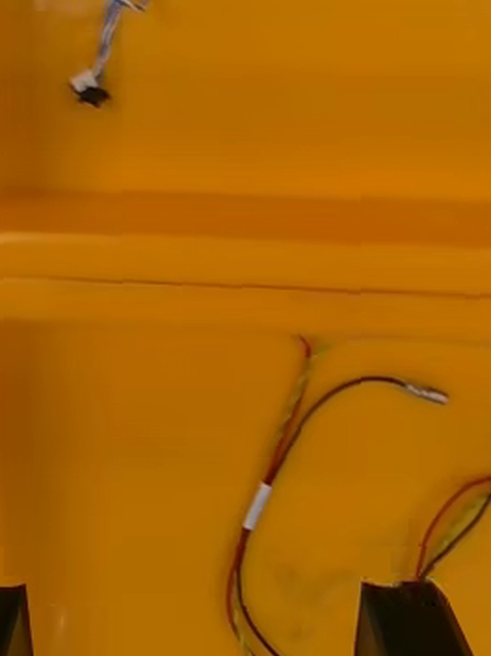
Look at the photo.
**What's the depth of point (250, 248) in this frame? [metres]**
0.232 m.

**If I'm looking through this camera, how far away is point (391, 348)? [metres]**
0.306 m.

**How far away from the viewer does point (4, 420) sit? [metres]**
0.327 m.

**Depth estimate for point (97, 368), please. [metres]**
0.317 m.

